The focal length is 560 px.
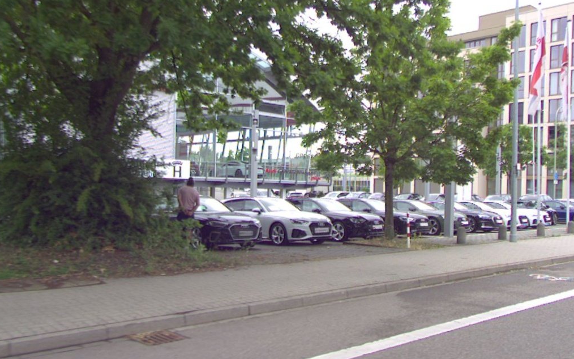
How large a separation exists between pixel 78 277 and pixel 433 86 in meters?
9.38

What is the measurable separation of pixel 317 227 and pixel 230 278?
7.22 metres

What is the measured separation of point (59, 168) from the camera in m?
9.36

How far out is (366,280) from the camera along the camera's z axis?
9486 millimetres

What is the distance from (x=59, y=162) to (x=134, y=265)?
6.99ft

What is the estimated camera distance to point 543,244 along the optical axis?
675 inches

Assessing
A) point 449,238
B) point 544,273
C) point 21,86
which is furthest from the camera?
point 449,238

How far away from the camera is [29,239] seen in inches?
370

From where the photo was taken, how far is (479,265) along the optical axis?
466 inches

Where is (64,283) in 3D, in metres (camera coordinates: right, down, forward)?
(-3.17, 1.43, 7.75)

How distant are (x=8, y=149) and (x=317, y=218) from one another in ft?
28.3

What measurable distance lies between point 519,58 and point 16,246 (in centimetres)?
1536

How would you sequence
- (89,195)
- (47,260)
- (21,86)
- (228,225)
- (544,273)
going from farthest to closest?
(228,225), (544,273), (21,86), (89,195), (47,260)

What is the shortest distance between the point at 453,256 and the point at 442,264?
1.56m

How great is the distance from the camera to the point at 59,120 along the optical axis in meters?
10.6

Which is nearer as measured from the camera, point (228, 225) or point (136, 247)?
point (136, 247)

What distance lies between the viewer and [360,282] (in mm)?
9250

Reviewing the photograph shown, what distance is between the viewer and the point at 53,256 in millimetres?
8955

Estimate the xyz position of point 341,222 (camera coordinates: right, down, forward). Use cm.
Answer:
(170, 131, 1800)

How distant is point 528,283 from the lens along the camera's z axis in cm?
1046

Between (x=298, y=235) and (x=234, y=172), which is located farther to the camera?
(x=234, y=172)

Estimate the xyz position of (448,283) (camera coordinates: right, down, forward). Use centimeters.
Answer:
(286, 180, 1019)
